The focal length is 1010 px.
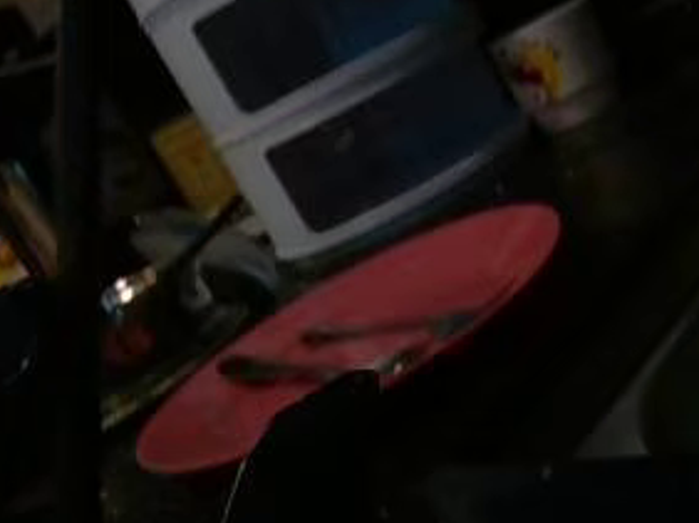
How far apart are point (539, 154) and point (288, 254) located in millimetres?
200

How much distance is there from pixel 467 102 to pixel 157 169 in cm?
41.3

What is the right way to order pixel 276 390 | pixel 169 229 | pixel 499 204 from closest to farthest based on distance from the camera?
pixel 276 390 → pixel 499 204 → pixel 169 229

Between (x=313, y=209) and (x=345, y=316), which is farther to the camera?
(x=313, y=209)

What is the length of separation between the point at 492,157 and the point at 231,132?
0.186m

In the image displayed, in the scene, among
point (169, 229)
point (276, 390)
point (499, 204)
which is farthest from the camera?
point (169, 229)

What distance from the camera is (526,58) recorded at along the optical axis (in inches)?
28.00

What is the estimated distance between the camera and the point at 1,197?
3.216 ft

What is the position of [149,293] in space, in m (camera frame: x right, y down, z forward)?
(-0.125, 0.020, 0.665)

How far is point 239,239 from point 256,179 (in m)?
0.092

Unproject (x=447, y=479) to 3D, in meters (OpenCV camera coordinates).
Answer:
(0.028, 0.062, 0.284)

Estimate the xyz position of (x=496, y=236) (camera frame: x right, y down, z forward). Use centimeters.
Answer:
(7.2, -1.3, 48.1)

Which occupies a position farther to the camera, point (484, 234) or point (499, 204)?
point (499, 204)

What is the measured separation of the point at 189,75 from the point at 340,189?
0.438ft

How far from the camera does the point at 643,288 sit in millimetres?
395

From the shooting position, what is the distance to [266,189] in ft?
2.417

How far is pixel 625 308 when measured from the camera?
385 mm

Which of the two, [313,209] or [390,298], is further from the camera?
[313,209]

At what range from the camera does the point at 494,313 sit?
0.363 meters

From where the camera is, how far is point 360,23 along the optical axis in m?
0.718

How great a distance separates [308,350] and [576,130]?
0.294 m

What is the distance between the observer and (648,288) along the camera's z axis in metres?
0.396

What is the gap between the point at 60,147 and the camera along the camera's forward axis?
159 millimetres
